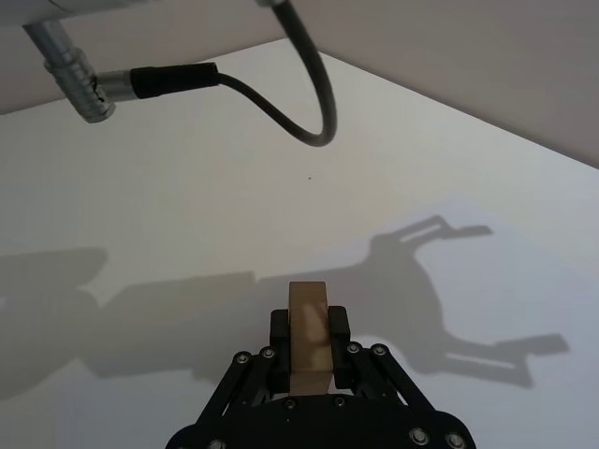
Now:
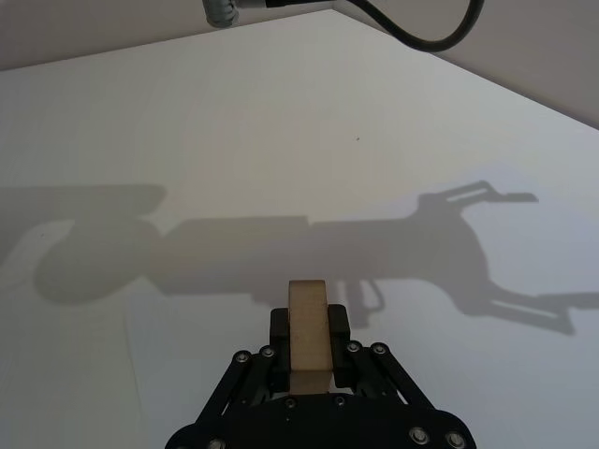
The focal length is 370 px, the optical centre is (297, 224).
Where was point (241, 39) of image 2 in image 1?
hidden
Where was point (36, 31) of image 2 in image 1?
out of view
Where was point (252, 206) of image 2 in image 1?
[197, 264]
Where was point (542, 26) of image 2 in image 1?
[484, 51]
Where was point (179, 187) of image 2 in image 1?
[121, 248]
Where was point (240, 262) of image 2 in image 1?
[181, 331]
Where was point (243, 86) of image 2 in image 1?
[194, 128]
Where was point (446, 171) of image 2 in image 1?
[400, 208]
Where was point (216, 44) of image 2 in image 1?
hidden
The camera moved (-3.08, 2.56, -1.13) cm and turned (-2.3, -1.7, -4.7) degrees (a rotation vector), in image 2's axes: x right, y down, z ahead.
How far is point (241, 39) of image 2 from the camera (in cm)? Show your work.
Same point in image 1: hidden, so can't triangulate
Estimated depth ≈ 51.9 cm
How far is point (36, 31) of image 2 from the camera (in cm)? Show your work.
Same point in image 1: out of view, so can't triangulate
Estimated depth ≈ 44.9 cm
